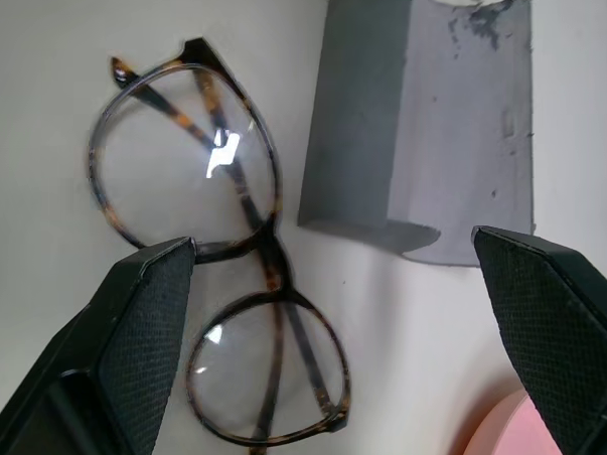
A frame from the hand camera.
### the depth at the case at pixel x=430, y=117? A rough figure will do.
21 cm

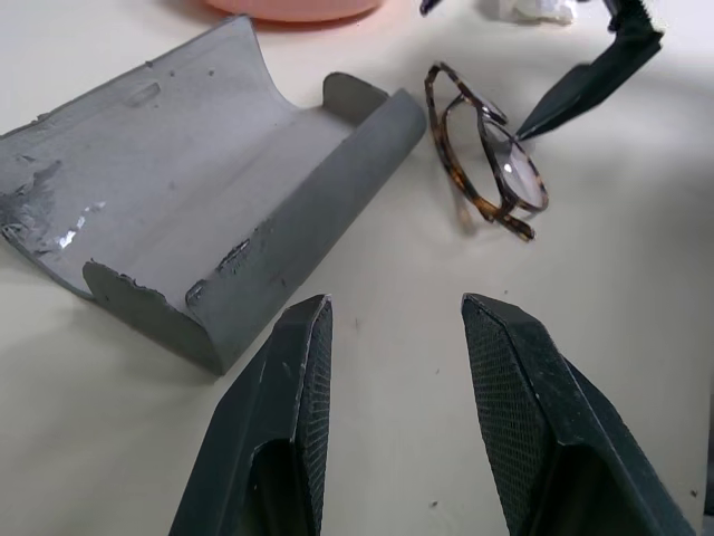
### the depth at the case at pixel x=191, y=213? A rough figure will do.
19 cm

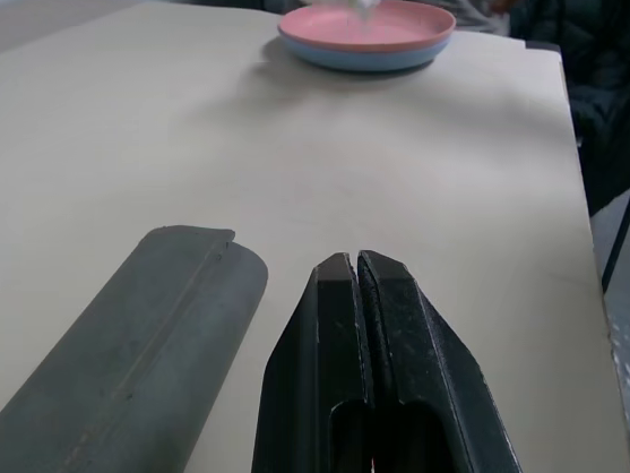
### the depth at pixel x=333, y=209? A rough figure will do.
26 cm

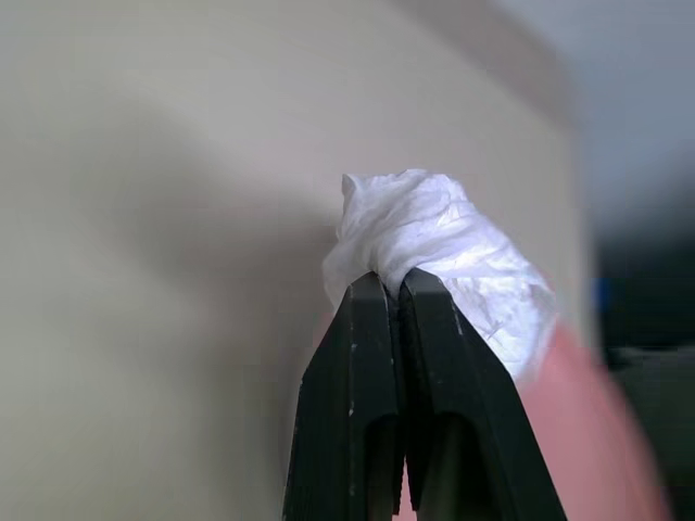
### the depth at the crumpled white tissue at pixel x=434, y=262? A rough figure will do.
10 cm

